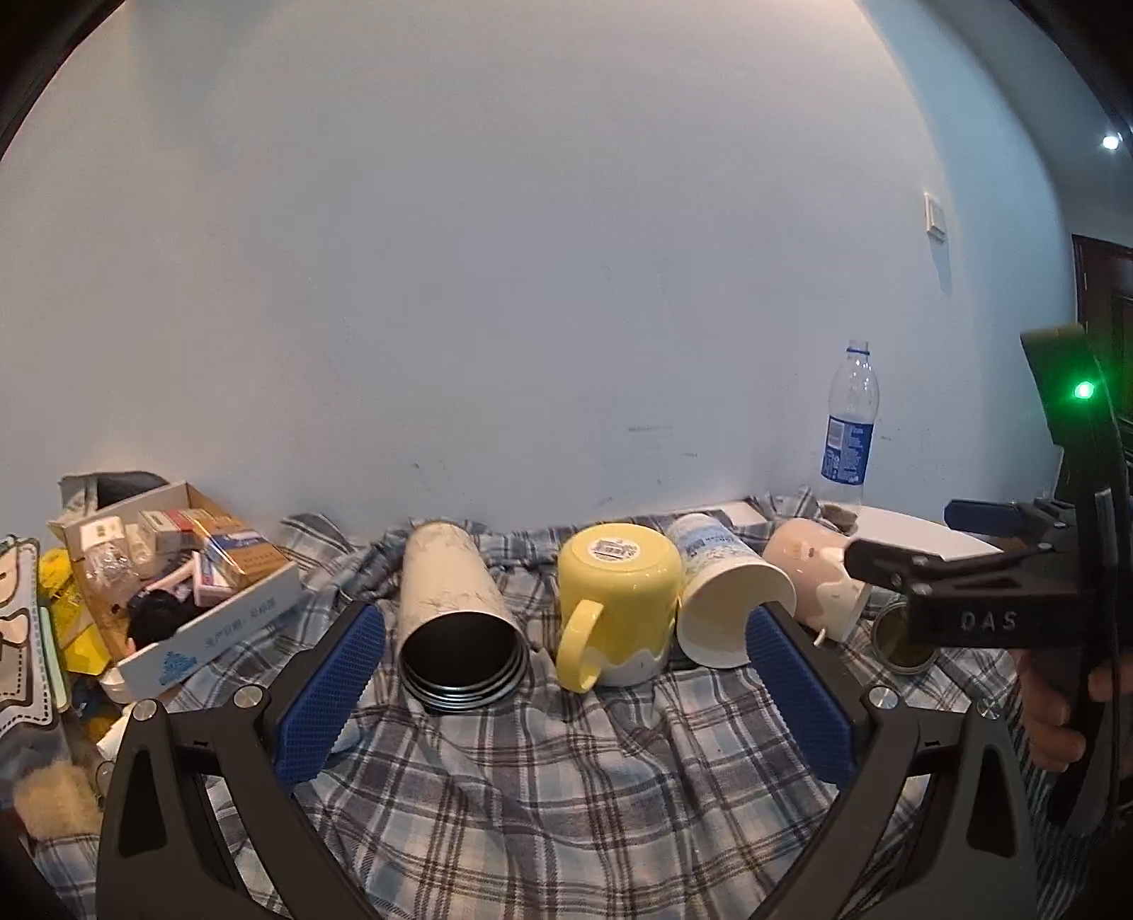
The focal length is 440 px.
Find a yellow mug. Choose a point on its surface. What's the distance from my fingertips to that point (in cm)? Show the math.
Where the fingertips would meet: at (564, 591), depth ≈ 13.1 cm
Yellow mug: at (619, 573), depth ≈ 25.5 cm
Forward = object depth − fingertip depth = 25.5 − 13.1 = 12.4 cm
Right of the fingertips ≈ 3.3 cm
Down from the fingertips ≈ 2.3 cm
Distance = √(forward² + right² + down²) = √(12.4² + 3.3² + 2.3²) = 13.0 cm
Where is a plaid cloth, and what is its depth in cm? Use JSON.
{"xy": [670, 797], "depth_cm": 17.5}
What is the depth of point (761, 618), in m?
0.101
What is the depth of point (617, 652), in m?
0.264
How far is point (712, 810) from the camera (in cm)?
16.6
